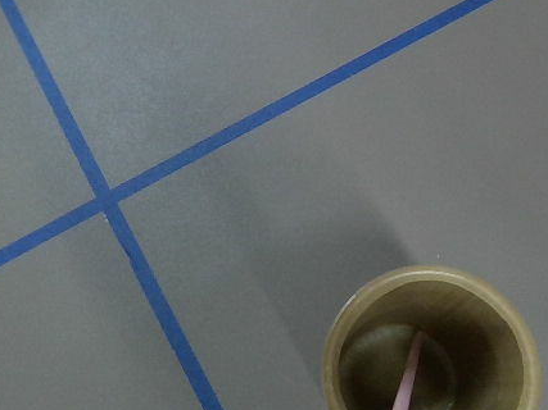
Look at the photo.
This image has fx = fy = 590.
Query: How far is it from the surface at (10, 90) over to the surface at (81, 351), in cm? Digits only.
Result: 19
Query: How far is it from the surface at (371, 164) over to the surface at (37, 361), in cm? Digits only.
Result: 24
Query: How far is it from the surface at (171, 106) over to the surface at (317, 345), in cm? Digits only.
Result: 18
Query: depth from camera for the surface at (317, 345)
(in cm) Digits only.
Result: 35
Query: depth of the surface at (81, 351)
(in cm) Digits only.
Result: 36
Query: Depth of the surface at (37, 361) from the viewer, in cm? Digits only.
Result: 36
